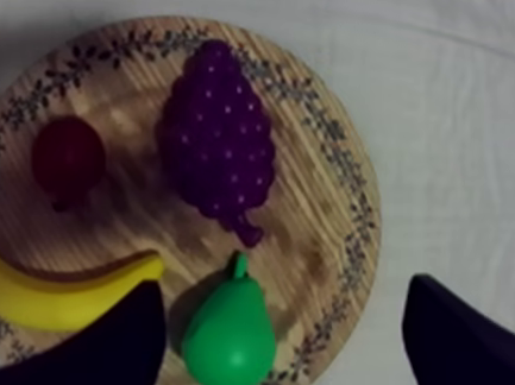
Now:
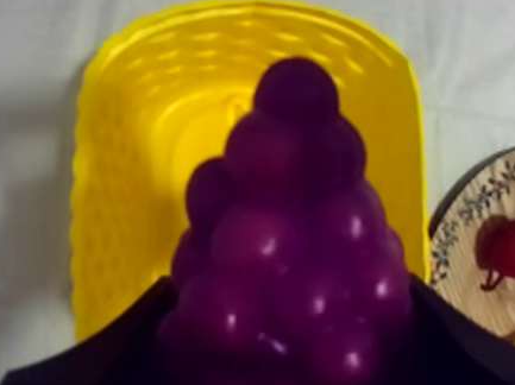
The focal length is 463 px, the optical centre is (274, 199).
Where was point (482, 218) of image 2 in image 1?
[37, 120]
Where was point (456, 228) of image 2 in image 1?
[1, 135]
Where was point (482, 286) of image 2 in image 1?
[53, 206]
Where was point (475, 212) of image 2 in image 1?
[26, 113]
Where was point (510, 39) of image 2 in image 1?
out of view
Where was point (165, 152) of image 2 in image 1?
out of view
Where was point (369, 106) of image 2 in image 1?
out of view
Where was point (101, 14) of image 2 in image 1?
out of view
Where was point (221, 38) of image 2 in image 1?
out of view
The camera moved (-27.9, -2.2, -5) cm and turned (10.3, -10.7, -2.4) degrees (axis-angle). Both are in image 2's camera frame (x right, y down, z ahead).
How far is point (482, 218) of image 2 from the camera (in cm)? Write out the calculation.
Same point in image 1: (37, 120)
Lens distortion: too large to triangulate
Depth by eye ≈ 36.1 cm
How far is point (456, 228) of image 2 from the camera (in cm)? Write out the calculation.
Same point in image 1: (1, 135)
Lens distortion: too large to triangulate
Depth by eye ≈ 35.6 cm
